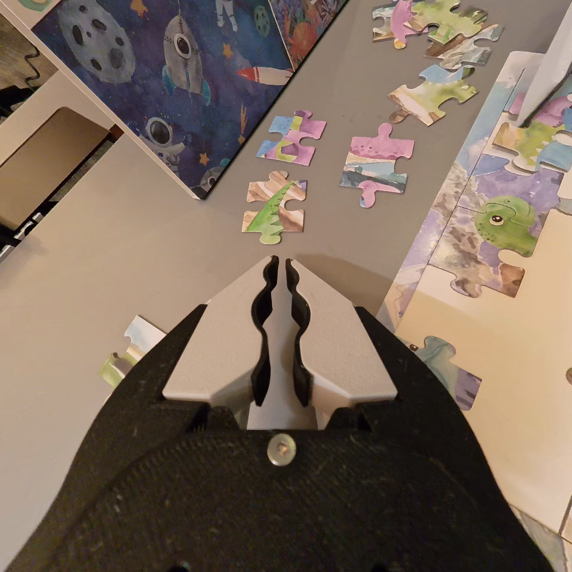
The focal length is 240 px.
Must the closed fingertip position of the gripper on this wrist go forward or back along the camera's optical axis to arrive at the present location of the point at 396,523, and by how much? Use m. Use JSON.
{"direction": "back", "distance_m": 0.112}

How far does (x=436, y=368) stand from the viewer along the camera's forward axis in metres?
0.132

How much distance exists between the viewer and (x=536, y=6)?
19.3cm

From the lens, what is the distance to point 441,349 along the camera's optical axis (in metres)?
0.134

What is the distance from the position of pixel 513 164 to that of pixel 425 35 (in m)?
0.149

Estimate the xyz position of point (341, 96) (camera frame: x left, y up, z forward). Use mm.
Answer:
(-48, 162, 205)

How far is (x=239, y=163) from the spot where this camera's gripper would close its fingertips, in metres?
0.111

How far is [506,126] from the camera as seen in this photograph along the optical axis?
0.549 feet

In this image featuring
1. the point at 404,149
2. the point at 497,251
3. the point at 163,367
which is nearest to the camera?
the point at 163,367

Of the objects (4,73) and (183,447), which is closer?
(183,447)

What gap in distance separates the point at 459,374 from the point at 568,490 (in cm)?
6.0

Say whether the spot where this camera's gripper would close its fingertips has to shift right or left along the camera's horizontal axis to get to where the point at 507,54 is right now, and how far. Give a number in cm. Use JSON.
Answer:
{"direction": "right", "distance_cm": 17.1}

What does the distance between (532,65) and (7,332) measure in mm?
456

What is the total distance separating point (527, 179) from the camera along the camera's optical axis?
15.3 centimetres

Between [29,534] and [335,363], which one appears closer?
[335,363]

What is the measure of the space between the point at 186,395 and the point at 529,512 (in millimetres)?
161

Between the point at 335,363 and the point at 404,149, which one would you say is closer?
the point at 335,363

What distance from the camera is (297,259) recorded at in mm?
168

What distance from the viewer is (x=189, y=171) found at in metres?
0.179

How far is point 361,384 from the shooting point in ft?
0.221

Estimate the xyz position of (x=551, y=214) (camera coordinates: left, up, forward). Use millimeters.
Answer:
(-160, 43, 144)

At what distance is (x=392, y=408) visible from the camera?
2.44 inches

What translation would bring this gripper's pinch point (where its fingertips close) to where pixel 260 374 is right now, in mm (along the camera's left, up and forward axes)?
(8, -41, -81)

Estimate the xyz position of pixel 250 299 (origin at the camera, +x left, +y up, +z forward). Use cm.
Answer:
(1.5, -0.6, 9.9)

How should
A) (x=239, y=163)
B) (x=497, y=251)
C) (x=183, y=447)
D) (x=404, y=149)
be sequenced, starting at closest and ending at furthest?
(x=183, y=447) → (x=497, y=251) → (x=404, y=149) → (x=239, y=163)

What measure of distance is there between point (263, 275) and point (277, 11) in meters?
0.223

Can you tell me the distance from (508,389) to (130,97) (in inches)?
10.35
